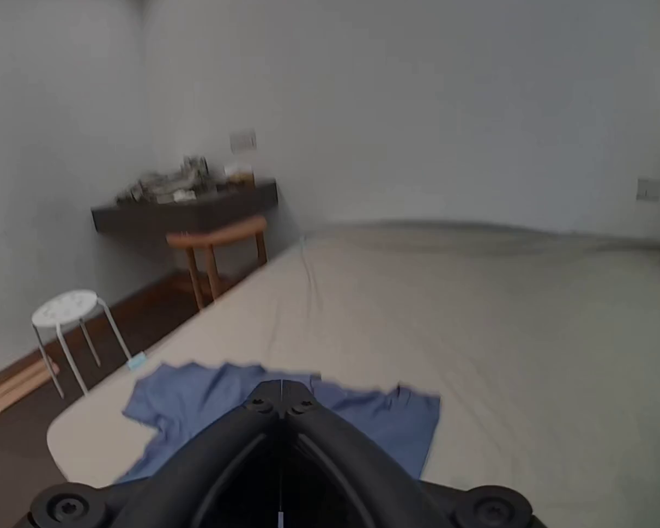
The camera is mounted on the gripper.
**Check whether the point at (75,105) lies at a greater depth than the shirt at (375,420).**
yes

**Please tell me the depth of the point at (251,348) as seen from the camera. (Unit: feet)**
about 2.2 ft

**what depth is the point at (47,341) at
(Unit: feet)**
about 3.9 ft

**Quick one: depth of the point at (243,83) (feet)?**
about 4.9 ft

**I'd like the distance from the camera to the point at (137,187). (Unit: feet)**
about 4.6 ft

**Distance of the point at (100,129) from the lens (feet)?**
about 4.6 ft

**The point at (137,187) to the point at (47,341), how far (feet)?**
about 3.4 ft

